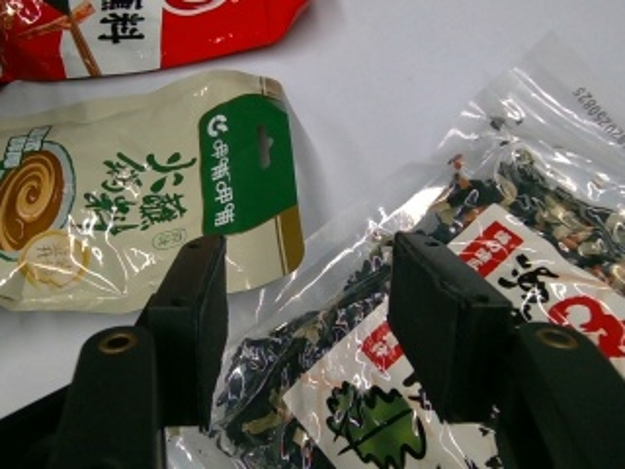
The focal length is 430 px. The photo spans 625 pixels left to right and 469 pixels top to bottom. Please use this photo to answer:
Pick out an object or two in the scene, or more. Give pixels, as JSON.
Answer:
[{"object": "clear seaweed bag", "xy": [541, 196]}]

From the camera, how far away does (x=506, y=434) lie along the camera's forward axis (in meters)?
0.070

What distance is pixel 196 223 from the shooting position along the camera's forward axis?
191 millimetres

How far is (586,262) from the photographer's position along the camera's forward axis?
0.173 metres

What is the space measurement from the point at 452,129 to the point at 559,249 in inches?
2.91

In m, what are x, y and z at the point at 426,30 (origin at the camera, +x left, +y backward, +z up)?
(-0.062, -0.238, 0.112)

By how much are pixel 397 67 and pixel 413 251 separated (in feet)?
0.545

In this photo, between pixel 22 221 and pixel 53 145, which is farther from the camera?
pixel 53 145

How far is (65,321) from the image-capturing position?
189mm

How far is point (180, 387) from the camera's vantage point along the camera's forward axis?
0.072 m

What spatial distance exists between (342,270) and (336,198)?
0.139ft

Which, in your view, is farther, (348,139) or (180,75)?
(180,75)

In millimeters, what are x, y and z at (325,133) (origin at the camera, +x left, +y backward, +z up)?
(-6, -217, 51)

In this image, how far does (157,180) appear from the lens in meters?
0.207

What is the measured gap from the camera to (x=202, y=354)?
7.3 centimetres

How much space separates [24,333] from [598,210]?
0.258 m

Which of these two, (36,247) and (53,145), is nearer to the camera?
(36,247)

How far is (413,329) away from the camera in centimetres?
9.1
